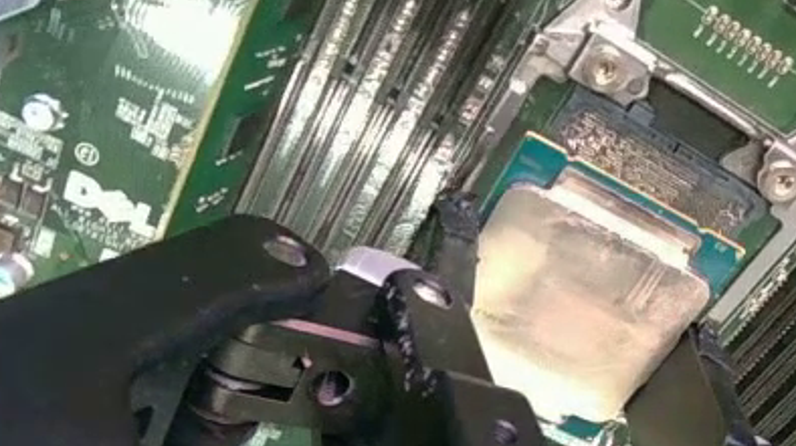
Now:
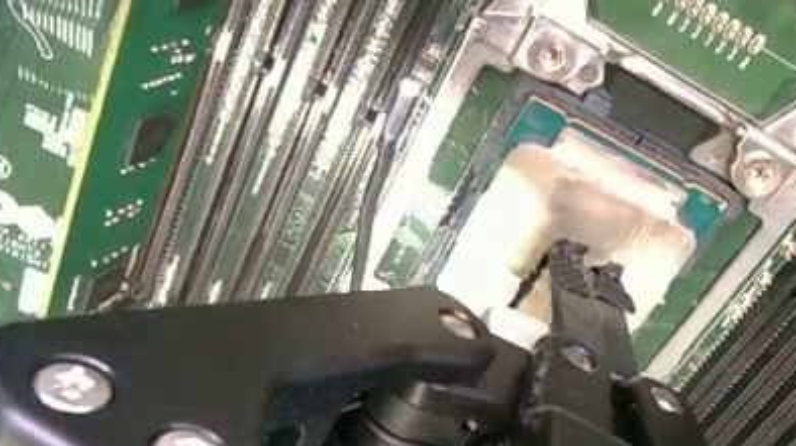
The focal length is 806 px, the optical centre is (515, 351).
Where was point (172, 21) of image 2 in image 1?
[277, 30]
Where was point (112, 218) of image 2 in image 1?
[202, 205]
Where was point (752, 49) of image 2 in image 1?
[781, 69]
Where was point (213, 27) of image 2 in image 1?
[302, 35]
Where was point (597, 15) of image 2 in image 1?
[644, 35]
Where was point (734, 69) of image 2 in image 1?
[763, 87]
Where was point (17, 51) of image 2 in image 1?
[116, 51]
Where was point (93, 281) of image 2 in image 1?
hidden
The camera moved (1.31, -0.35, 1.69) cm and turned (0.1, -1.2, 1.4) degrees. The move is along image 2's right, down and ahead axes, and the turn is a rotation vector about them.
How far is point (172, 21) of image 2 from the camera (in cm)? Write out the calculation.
Match in image 1: (277, 30)
Lens distortion: small
Without the rotation = (277, 30) rotated by (-0.1, 1.2, -1.4) degrees = (288, 39)
Shift in x = 288 - 172 = 116 px
Pixels from centre = 288 - 515 = -227 px
Depth = (focal length · move right - pixels from centre · move ahead) / shift = (806 · 1.31 - (-227) · 1.69) / 116 = (1055.86 - (-383.63)) / 116 = 1439.49 / 116 = 12.4 cm
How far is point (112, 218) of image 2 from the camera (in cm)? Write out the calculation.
Match in image 1: (202, 205)
Lens distortion: small
Without the rotation = (202, 205) rotated by (-0.1, 1.2, -1.4) degrees = (218, 215)
Shift in x = 218 - 112 = 106 px
Pixels from centre = 218 - 515 = -297 px
Depth = (focal length · move right - pixels from centre · move ahead) / shift = (806 · 1.31 - (-297) · 1.69) / 106 = (1055.86 - (-501.93)) / 106 = 1557.79 / 106 = 14.7 cm
